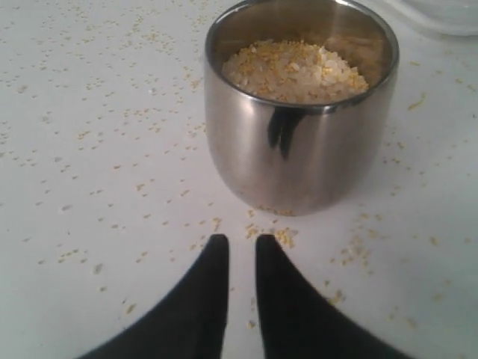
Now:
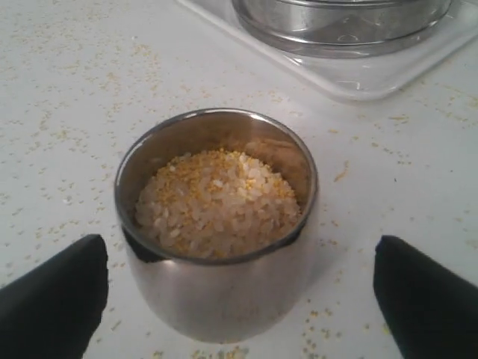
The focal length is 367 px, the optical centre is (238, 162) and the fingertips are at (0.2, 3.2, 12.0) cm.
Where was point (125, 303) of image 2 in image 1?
[195, 176]
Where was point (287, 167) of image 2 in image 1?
[364, 65]
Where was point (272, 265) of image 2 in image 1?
[336, 126]
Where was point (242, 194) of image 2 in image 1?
[317, 78]
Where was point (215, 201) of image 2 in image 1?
[290, 79]
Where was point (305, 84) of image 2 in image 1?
[393, 16]
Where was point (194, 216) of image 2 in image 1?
[270, 88]
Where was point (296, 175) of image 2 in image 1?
[372, 72]
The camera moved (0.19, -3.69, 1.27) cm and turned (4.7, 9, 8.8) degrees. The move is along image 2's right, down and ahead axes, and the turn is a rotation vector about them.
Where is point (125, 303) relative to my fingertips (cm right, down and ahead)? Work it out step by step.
Same point in image 1: (195, 176)
Lens distortion: small
With the camera's turn undone = (195, 176) rotated by (-4.7, -9, -8.8) degrees = (140, 218)
Parallax in y = 218 − 303 = -85 px
Pixels from centre = 218 − 162 = 56 px
Depth = (focal length × move down − pixels from centre × move ahead) / parallax = (367 × (-3.69) − 56 × 1.27) / (-85) = (-1354.23 − 71.12) / (-85) = -1425.35 / (-85) = 16.8 cm
Right of the camera = (x − centre x) × depth / focal length = (125 − 238) × 16.8 / 367 = -5.2 cm
Down from the camera = (y − centre y) × depth / focal length = (303 − 162) × 16.8 / 367 = 6.5 cm
Offset = (right, down, depth) − fingertips = (-5.2, 6.5, 16.8) − (0.2, 3.2, 12.0) = (-5.4, 3.3, 4.8) cm
If I closed now, would that point be between the fingertips? no
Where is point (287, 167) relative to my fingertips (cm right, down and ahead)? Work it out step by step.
Same point in image 1: (364, 65)
Lens distortion: small
With the camera's turn undone = (364, 65) rotated by (-4.7, -9, -8.8) degrees = (288, 87)
Parallax in y = 87 − 167 = -80 px
Pixels from centre = 87 − 162 = -75 px
Depth = (focal length × move down − pixels from centre × move ahead) / parallax = (367 × (-3.69) − (-75) × 1.27) / (-80) = (-1354.23 − (-95.25)) / (-80) = -1258.98 / (-80) = 15.7 cm
Right of the camera = (x − centre x) × depth / focal length = (287 − 238) × 15.7 / 367 = 2.1 cm
Down from the camera = (y − centre y) × depth / focal length = (167 − 162) × 15.7 / 367 = 0.2 cm
Offset = (right, down, depth) − fingertips = (2.1, 0.2, 15.7) − (0.2, 3.2, 12.0) = (1.9, -3.0, 3.7) cm
If I closed now, would that point be between the fingertips? no
